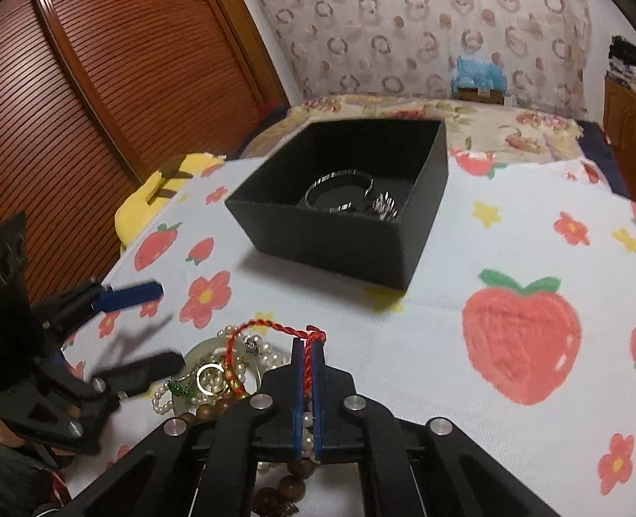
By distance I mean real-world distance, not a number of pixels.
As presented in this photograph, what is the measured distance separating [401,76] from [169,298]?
2.045 m

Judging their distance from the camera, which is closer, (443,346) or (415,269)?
(443,346)

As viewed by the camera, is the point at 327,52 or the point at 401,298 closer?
the point at 401,298

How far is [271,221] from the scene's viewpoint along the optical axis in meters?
0.175

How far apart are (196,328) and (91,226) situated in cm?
80.0

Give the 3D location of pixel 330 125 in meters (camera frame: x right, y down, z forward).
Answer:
(0.012, -0.124, 0.235)

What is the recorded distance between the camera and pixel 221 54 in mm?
910

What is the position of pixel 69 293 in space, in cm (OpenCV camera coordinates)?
(-19.9, 2.3, 15.3)

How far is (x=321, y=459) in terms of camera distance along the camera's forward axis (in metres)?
0.064

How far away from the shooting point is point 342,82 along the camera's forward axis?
1817 millimetres

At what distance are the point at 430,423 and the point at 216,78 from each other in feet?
4.174

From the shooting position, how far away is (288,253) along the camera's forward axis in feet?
0.656

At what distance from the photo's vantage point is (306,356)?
4.27 inches

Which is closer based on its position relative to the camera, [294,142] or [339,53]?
[294,142]

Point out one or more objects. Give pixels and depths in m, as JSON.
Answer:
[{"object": "black box", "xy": [344, 228], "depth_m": 0.143}]

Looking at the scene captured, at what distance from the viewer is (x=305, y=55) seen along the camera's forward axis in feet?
5.654

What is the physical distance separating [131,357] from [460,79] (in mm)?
2023

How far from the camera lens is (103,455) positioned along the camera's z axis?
0.431 feet
